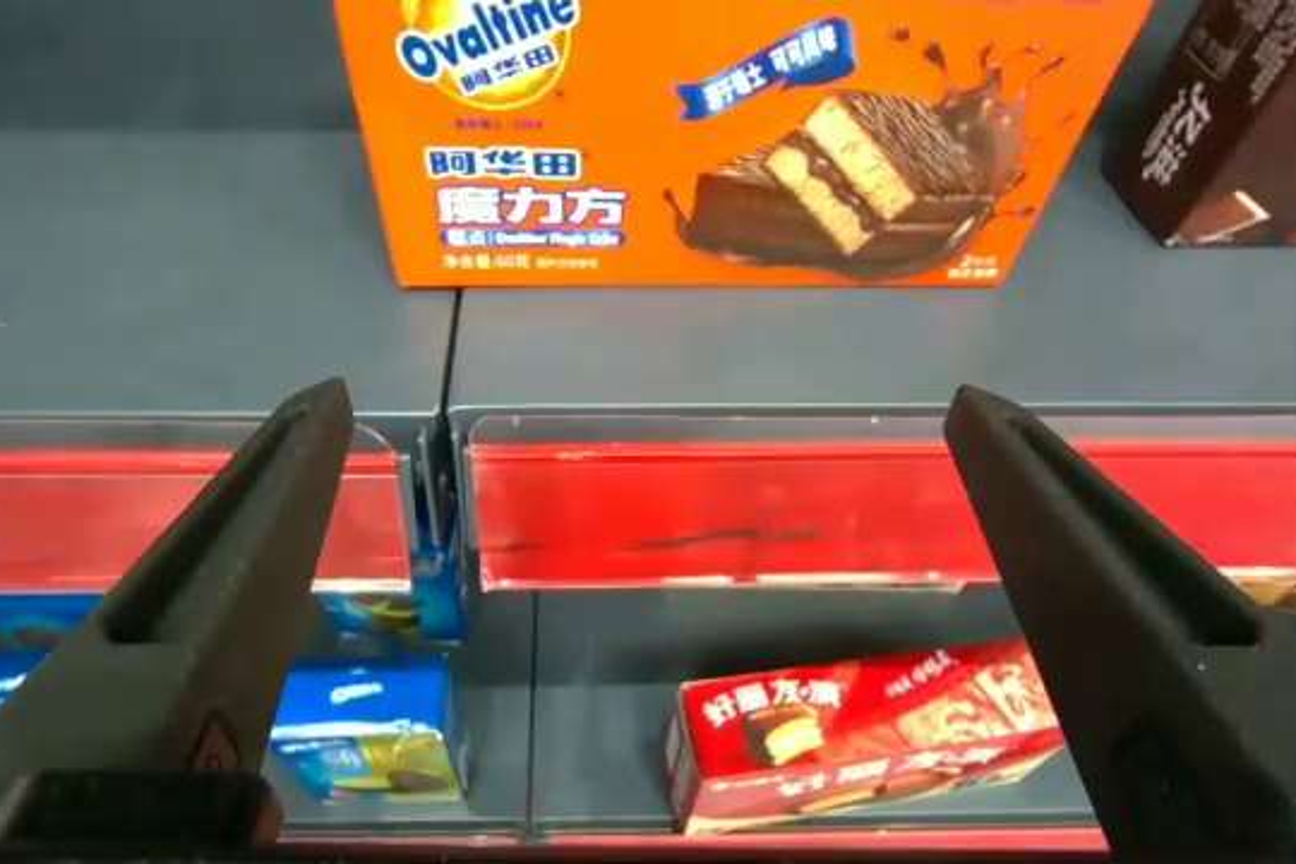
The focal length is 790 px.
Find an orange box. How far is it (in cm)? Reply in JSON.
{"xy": [627, 142], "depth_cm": 18.3}
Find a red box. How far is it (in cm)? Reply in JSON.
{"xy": [798, 742], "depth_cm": 41.7}
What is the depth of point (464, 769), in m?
0.482
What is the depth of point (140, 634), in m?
0.077
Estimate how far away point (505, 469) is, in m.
0.189
